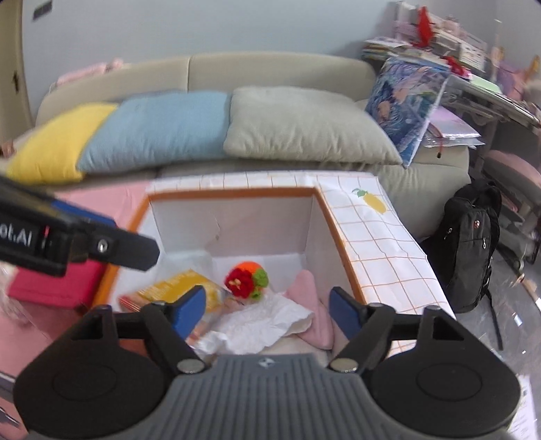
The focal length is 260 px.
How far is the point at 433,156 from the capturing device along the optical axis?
27.58 inches

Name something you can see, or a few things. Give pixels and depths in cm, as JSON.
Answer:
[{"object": "orange-rimmed box", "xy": [233, 193], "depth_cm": 30.8}, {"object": "red flower", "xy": [246, 278], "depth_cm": 28.1}, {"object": "pink cloth", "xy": [312, 308], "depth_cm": 24.5}, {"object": "red flat case", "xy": [56, 285], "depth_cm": 17.4}, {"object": "black backpack", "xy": [471, 238], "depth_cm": 61.3}, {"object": "yellow snack bag", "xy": [178, 285], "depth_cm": 23.1}]

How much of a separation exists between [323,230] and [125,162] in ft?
1.722

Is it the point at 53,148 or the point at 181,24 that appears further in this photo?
the point at 181,24

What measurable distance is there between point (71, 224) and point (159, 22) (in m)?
1.503

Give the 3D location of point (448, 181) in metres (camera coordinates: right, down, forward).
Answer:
(0.588, -0.133, 0.712)

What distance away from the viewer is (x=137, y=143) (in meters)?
0.558

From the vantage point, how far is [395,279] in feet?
1.125

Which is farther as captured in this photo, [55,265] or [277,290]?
[277,290]

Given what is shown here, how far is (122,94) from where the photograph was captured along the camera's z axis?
3.429 ft

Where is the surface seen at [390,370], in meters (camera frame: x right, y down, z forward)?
(0.028, 0.035, 0.049)

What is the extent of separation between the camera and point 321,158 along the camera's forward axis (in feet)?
2.007

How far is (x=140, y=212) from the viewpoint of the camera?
27.2cm

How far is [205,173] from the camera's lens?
2.046 ft

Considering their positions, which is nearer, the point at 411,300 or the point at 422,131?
the point at 411,300

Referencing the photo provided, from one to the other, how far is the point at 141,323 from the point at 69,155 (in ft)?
2.356

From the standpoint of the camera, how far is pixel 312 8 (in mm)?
1069

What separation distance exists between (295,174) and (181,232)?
31.3 centimetres
